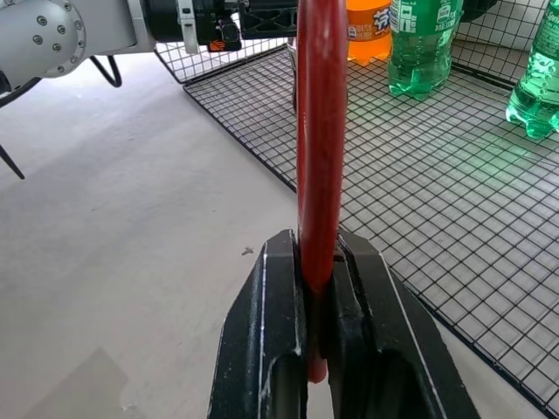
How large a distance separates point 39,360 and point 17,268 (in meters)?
0.09

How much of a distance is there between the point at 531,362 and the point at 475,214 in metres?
0.10

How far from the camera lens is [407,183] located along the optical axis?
26.8 centimetres

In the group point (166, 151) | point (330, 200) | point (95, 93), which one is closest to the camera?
point (330, 200)

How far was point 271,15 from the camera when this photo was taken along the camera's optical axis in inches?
10.48

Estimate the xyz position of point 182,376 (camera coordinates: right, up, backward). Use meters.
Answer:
(-0.052, -0.092, -0.188)

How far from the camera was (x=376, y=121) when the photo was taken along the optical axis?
0.33 m

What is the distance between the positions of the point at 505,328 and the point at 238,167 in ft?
0.73

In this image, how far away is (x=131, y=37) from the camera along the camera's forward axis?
264 mm

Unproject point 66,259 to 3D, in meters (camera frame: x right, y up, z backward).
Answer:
(-0.156, -0.038, -0.254)

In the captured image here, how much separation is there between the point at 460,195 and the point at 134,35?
0.901 ft

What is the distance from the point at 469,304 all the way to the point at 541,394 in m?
0.05

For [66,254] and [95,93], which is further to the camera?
[95,93]

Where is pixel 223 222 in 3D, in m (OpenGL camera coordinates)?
(-0.041, -0.010, -0.264)

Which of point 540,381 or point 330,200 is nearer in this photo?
point 330,200

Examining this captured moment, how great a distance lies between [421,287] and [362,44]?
294 mm

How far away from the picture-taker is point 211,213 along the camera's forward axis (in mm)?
271

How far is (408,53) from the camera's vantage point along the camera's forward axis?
31.7 centimetres

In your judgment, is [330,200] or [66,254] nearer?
[330,200]

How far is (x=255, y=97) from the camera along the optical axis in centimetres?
38.3

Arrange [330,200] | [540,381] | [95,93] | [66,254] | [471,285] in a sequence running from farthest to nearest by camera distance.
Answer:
[95,93], [66,254], [471,285], [540,381], [330,200]

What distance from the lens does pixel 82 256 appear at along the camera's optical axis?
25.6 centimetres

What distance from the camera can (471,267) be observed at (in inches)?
8.38
